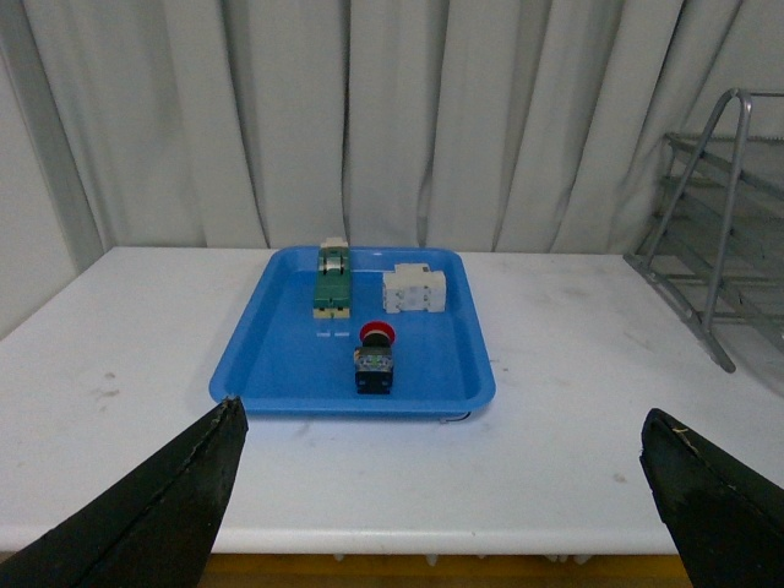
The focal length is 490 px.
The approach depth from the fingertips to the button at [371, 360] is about 31.1 cm.
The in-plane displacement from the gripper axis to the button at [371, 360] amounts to 2.8 cm to the left and 22.2 cm down.
